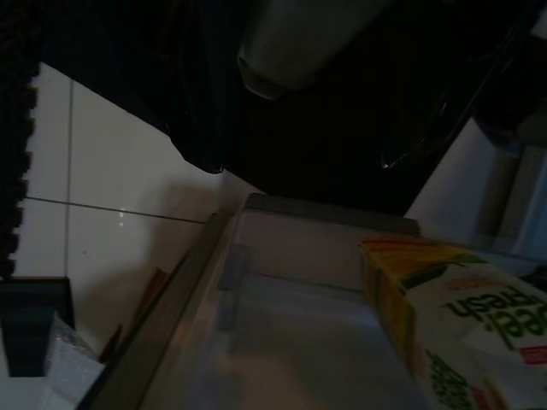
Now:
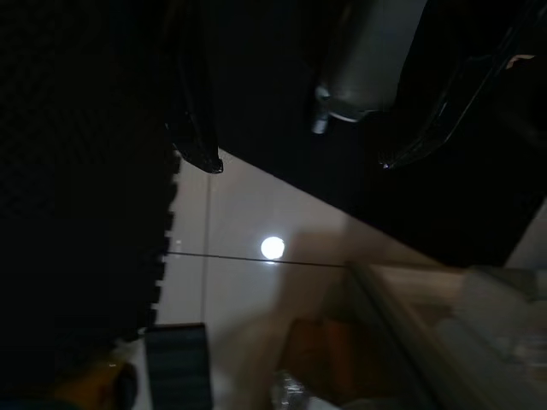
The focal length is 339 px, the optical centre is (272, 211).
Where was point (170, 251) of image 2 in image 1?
[28, 196]
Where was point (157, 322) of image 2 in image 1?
[15, 273]
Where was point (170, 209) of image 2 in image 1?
[27, 149]
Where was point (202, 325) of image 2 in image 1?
[66, 279]
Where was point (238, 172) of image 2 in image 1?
[101, 112]
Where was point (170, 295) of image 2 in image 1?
[29, 244]
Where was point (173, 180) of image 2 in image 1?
[30, 116]
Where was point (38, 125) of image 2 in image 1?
out of view
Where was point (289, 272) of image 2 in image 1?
[160, 225]
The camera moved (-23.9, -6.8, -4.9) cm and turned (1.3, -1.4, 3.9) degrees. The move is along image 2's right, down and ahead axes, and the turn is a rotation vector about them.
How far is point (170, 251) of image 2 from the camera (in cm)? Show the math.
Match in image 1: (28, 196)
Lens distortion: small
With the camera's turn undone = (28, 196) rotated by (-1.3, 1.4, -3.9) degrees = (40, 220)
Parallax in x = 40 - 170 = -130 px
Pixels from centre = 40 - 272 = -232 px
Depth = (focal length * move right - pixels from centre * move ahead) / parallax = (339 * (-23.9) - (-232) * (-4.9)) / (-130) = (-8102.1 - 1136.8) / (-130) = -9238.9 / (-130) = 71.1 cm
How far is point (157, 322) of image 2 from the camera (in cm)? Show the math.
Match in image 1: (15, 273)
Lens distortion: small
With the camera's turn undone = (15, 273) rotated by (-1.3, 1.4, -3.9) degrees = (32, 297)
Parallax in x = 32 - 157 = -125 px
Pixels from centre = 32 - 272 = -240 px
Depth = (focal length * move right - pixels from centre * move ahead) / parallax = (339 * (-23.9) - (-240) * (-4.9)) / (-125) = (-8102.1 - 1176) / (-125) = -9278.1 / (-125) = 74.2 cm
